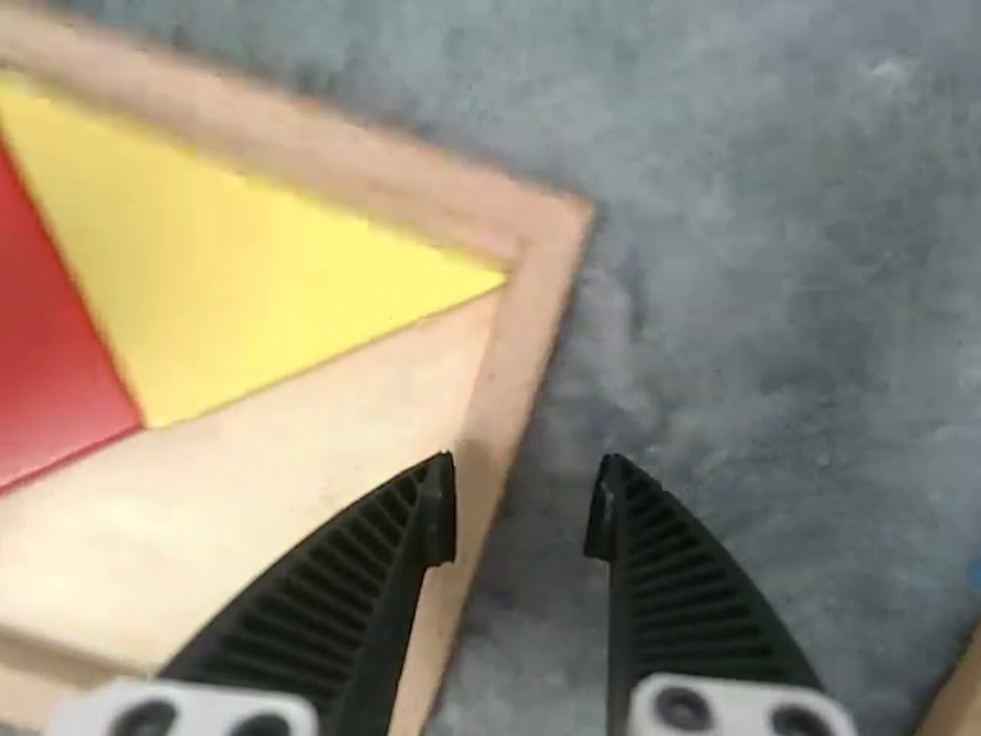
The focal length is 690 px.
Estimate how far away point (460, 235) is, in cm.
12.9
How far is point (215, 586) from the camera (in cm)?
13.3
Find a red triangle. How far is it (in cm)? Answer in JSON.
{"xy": [66, 405], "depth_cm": 12.5}
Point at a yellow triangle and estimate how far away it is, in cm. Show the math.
Position in the image: (223, 279)
Edge pixels: (151, 425), (253, 175)
Size in the image = √((253 − 151)² + (425 − 175)²) = 270 px
True size ≈ 4.9 cm
Depth = focal length × true size / size in the image = 690 × 4.9 / 270 = 12.5 cm
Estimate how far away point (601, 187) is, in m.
0.139
